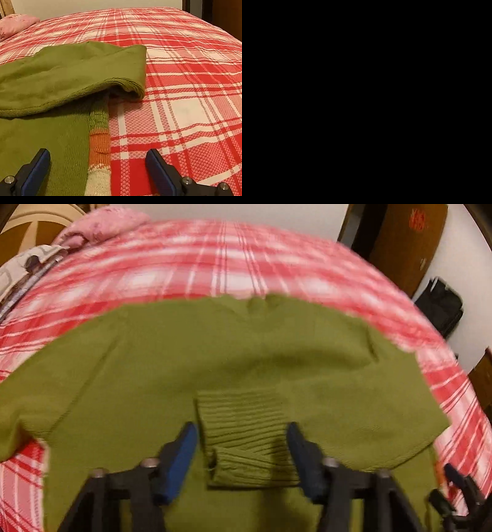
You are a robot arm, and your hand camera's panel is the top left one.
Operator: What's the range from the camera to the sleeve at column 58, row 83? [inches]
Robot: Looks like 6.9 in.
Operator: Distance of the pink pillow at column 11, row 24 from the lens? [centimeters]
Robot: Roughly 81.7 cm.
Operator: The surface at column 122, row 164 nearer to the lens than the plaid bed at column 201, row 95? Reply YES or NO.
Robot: YES
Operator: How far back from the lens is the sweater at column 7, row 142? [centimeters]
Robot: The camera is 12.0 cm from the sweater at column 7, row 142.
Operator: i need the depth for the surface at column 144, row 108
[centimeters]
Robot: 15.8 cm, roughly.
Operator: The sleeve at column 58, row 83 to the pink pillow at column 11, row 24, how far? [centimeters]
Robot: Just about 117.9 cm.
